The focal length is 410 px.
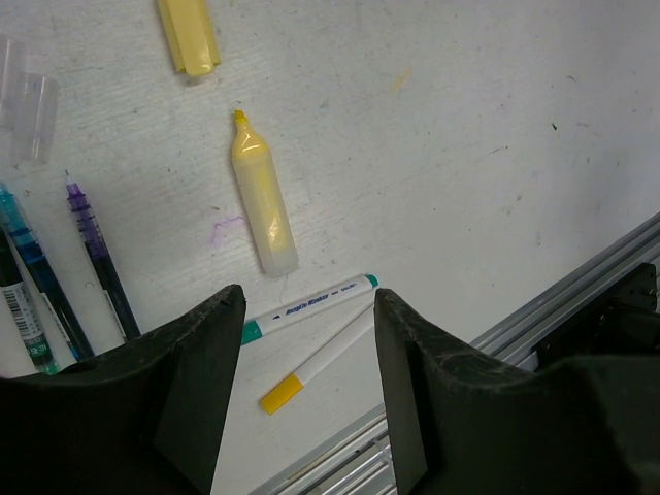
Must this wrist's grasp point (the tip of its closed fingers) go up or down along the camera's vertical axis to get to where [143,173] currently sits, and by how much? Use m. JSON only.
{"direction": "up", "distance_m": 0.060}

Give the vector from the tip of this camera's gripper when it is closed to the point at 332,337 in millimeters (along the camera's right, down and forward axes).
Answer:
(13, 47, 150)

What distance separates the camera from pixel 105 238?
8.70 inches

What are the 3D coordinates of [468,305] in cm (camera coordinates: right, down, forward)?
(13.0, 4.8, 35.8)

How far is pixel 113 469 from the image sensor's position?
6.5 cm

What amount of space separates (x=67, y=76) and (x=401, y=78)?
0.204m

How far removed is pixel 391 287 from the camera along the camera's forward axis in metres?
0.315

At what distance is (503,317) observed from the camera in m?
0.383

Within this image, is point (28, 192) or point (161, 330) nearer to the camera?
point (161, 330)

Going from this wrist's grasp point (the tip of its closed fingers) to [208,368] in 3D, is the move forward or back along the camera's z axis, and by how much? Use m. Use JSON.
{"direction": "back", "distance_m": 0.044}

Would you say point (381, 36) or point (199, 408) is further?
point (381, 36)

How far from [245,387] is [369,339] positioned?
0.328 feet

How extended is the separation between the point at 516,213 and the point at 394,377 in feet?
1.012

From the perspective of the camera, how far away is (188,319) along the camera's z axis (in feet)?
0.360

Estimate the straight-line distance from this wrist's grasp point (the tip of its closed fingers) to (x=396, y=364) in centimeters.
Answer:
5.5

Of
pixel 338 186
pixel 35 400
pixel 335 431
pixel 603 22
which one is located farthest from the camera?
pixel 603 22

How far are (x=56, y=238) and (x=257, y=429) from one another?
0.179 metres

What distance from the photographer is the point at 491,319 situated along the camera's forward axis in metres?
0.375

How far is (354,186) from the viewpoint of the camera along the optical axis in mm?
284

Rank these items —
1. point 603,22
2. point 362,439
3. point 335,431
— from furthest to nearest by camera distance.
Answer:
point 603,22
point 362,439
point 335,431

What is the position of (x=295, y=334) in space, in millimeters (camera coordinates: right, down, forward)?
(-19, 58, 285)

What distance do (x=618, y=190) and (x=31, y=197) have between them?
20.24 inches

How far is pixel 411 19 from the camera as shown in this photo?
0.914 ft

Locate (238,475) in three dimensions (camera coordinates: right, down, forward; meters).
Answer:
(-0.060, 0.160, 0.286)

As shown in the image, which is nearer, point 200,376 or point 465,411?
point 465,411

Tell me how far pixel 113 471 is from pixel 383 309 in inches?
3.22

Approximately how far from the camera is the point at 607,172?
41.1 centimetres
